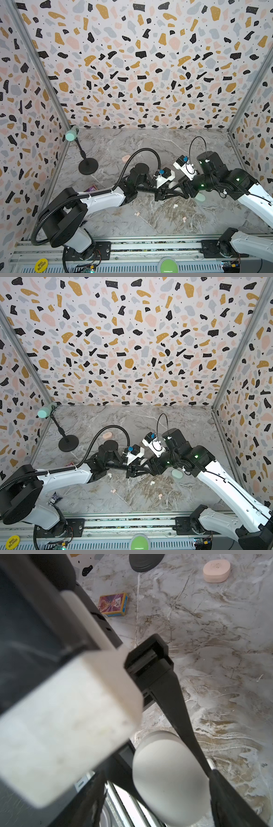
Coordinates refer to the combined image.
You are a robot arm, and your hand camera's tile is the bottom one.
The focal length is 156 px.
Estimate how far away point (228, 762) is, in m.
0.282
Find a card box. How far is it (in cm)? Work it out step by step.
Pixel: (113, 604)
Edges: (112, 594), (114, 616)
Size in the image = sqrt((114 - 112)^2 + (616 - 594)^2) = 22 px
True size: about 6.4 cm
Distance from the camera = focal length * true size / size in the image = 156 * 6.4 / 22 = 45.4 cm
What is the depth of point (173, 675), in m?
0.105
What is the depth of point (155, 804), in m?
0.097
